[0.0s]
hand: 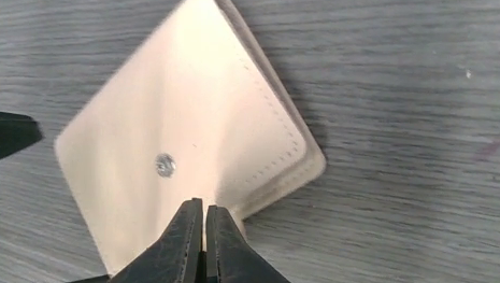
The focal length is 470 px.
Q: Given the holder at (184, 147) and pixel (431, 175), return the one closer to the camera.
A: Pixel (431, 175)
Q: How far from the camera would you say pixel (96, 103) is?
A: 19.2 cm
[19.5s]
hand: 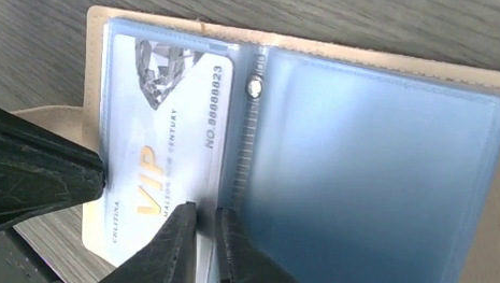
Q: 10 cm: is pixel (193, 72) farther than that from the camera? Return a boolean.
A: True
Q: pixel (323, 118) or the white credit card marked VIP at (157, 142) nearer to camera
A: Pixel (323, 118)
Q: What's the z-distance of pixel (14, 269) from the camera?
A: 24.8 cm
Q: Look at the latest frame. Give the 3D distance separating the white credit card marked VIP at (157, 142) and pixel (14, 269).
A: 15.3 cm
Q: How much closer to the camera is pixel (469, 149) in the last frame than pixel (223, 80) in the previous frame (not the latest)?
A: 5.3 cm
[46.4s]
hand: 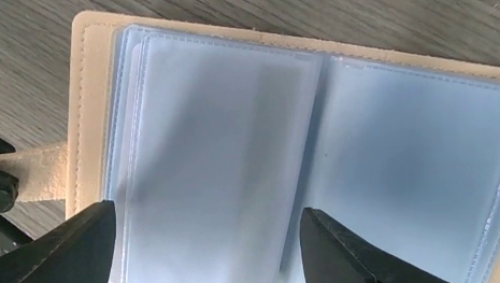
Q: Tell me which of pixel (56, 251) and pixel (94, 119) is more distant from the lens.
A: Pixel (94, 119)
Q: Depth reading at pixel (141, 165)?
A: 15.0 cm
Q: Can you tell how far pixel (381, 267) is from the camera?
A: 9.4 cm
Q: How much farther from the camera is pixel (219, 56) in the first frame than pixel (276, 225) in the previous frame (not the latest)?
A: 2.5 cm
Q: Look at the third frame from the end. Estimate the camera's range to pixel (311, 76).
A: 16.4 cm
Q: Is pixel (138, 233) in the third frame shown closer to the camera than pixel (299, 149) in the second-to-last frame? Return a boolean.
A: False
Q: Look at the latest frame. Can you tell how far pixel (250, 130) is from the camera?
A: 15.0 cm
